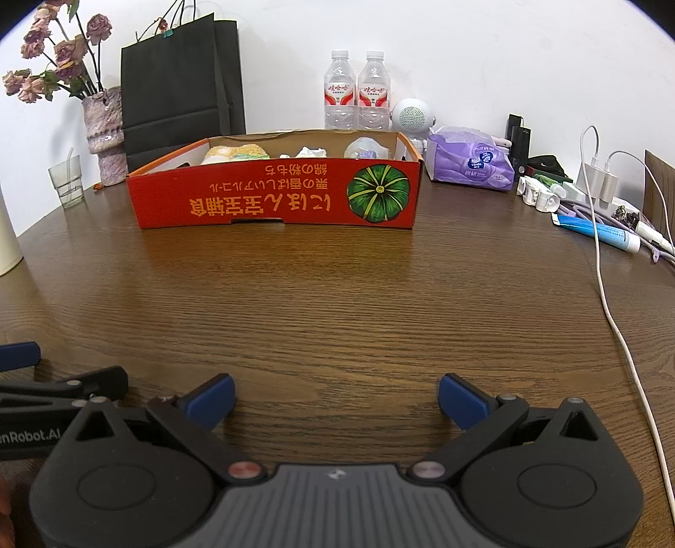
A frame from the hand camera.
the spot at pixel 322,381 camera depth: 161 millimetres
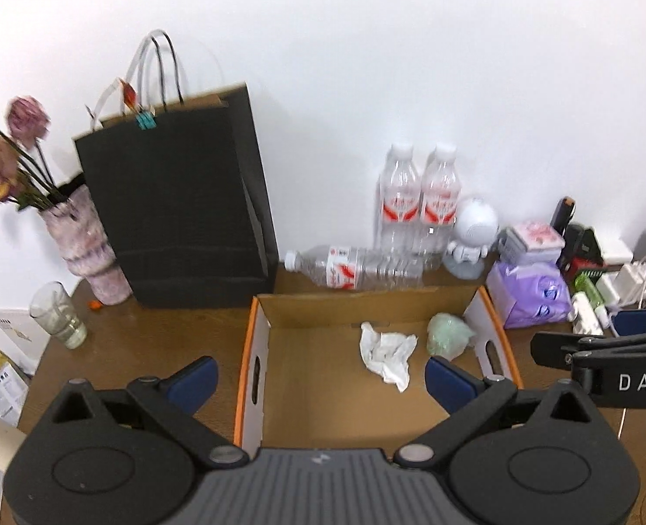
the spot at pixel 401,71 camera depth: 389 millimetres
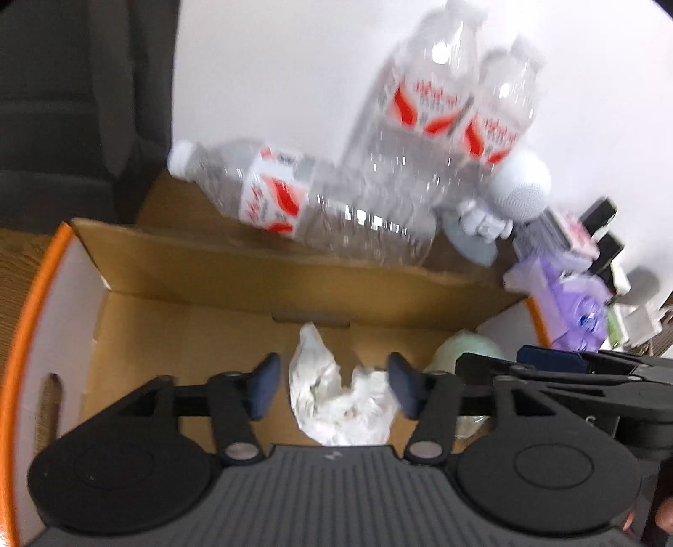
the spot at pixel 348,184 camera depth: 234 millimetres
